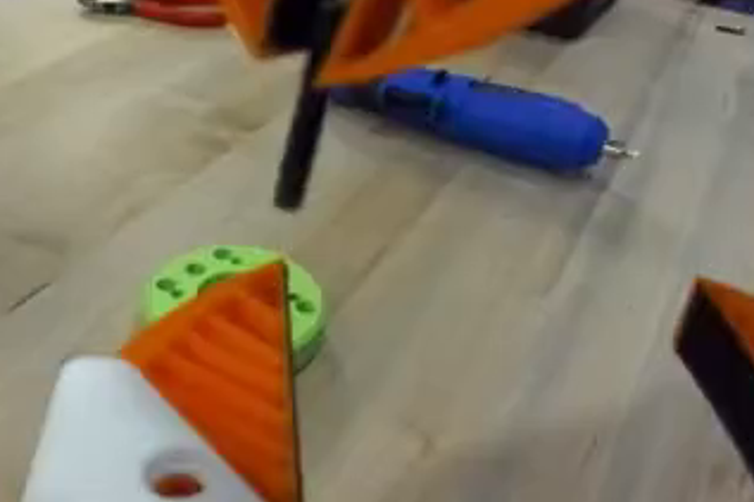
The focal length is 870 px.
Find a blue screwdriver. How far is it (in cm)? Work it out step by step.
Pixel: (533, 127)
Edges: (361, 85), (635, 154)
Apparent size = √((635 - 361)² + (154 - 85)²) = 283 px
True size ≈ 19.9 cm
Distance = focal length × true size / apparent size = 870 × 19.9 / 283 = 61.2 cm
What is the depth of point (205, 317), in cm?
17.1
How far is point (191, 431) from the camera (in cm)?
14.4
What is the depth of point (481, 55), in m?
0.737
